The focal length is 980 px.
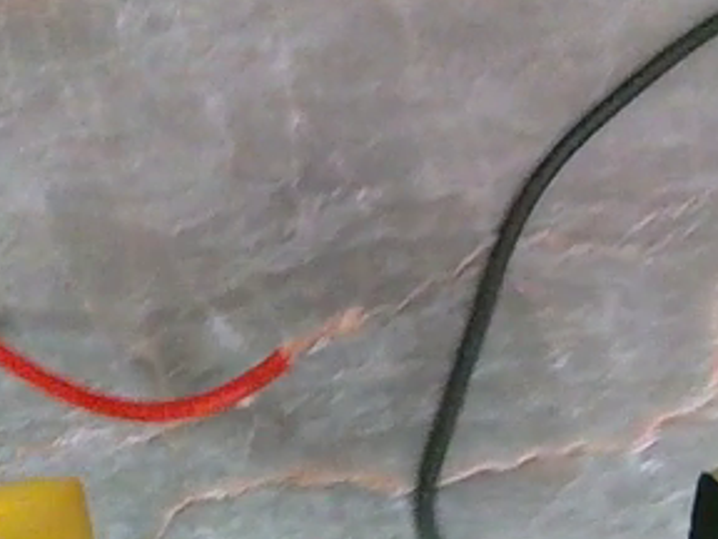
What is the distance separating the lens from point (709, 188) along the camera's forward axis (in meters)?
0.167

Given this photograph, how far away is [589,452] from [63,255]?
0.094m

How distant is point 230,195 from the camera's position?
0.541 ft

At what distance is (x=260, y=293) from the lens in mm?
166

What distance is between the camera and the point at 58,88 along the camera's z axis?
6.42 inches

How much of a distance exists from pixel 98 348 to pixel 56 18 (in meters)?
0.056

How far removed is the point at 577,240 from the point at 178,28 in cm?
7.7

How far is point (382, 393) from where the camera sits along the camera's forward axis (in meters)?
0.168

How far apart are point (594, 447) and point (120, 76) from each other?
0.102 m

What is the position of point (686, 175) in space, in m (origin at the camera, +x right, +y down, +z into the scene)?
(0.056, -0.016, 0.166)

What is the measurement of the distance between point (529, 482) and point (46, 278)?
8.8cm

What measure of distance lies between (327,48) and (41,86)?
4.9cm

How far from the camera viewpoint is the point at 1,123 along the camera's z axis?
0.163 m

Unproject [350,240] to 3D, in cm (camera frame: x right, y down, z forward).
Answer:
(-0.1, -0.5, 16.6)

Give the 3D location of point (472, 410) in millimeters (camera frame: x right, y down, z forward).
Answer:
(19, 23, 168)

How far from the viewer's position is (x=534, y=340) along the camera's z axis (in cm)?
16.8

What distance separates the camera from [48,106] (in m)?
0.163

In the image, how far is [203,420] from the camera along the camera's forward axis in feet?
0.550
